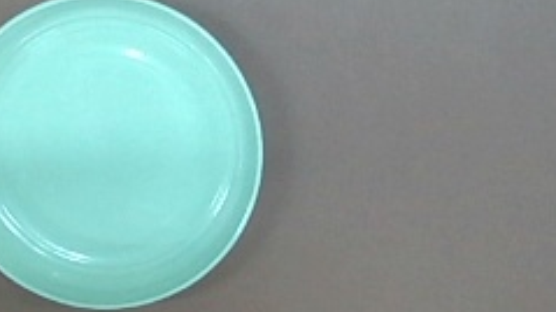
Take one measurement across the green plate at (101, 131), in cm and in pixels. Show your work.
Real size ≈ 19.6 cm
Edge pixels: (33, 10), (173, 292)
Size in pixels = sqrt((173 - 33)^2 + (292 - 10)^2) = 315 px
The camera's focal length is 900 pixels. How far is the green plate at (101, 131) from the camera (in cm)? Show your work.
Depth = focal length * real size / size in pixels = 900 * 19.6 / 315 = 56.0 cm
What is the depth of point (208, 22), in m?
0.569
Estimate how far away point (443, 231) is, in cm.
58.8
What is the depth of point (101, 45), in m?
0.567
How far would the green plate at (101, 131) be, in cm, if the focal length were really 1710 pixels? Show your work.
Depth = focal length * real size / size in pixels = 1710 * 19.6 / 315 = 106.4 cm
